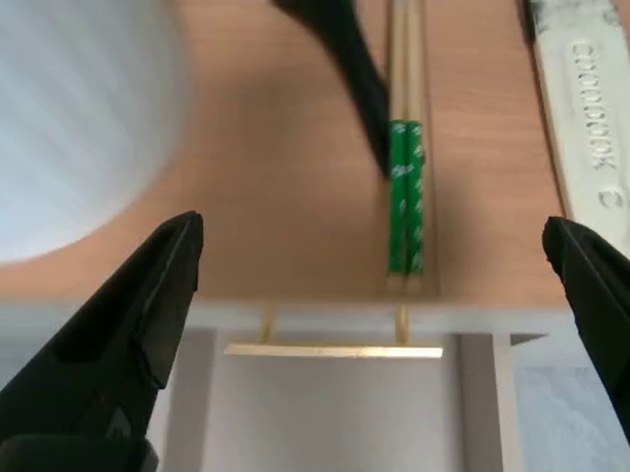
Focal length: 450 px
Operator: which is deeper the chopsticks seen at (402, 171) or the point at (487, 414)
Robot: point at (487, 414)
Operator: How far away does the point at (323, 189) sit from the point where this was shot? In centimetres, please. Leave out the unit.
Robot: 20.9
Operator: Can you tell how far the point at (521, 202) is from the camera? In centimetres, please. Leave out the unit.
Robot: 20.1
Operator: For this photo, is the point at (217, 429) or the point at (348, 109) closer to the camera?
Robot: point at (348, 109)
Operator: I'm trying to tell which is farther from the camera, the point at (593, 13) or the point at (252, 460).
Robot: point at (252, 460)
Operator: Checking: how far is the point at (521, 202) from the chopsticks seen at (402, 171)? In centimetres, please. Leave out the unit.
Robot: 5.8
